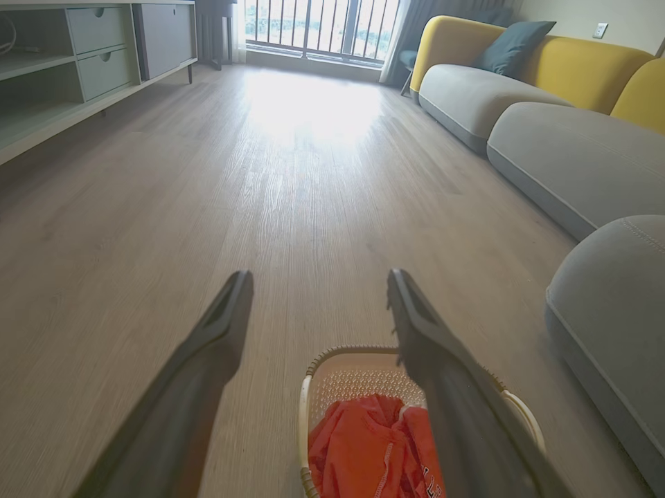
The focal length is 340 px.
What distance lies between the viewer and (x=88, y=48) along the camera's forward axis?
1.102 meters

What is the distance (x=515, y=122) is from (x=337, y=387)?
1521 millimetres

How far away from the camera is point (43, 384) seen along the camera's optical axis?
555mm

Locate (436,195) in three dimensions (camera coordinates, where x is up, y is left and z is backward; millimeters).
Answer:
(220, -421, -1375)

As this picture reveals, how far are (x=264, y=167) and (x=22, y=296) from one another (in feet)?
2.894

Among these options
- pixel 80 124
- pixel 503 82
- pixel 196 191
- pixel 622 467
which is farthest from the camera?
pixel 503 82

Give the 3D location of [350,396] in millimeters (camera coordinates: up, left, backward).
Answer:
(-239, -27, -552)

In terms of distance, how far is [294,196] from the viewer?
1.201 m

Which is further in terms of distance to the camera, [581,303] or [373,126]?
[373,126]

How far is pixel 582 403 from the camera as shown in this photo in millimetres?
673

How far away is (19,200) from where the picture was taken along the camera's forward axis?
0.956 metres

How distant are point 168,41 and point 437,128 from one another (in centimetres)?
166.8

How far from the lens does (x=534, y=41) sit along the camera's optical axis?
2.174m

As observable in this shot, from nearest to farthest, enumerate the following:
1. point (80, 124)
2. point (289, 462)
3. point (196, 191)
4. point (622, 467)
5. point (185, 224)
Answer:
point (289, 462), point (622, 467), point (185, 224), point (196, 191), point (80, 124)

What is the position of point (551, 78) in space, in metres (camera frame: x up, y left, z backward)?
(1.049, -1.342, -2.013)

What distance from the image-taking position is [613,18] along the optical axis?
1.957m

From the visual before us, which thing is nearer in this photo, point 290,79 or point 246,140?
point 246,140

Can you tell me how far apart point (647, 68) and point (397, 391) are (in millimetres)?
1951

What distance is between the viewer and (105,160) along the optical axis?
48.37 inches

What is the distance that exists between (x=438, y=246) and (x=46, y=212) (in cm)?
115.6

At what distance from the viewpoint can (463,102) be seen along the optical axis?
1.975m

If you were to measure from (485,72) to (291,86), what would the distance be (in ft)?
4.744

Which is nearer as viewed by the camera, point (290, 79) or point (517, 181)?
point (517, 181)
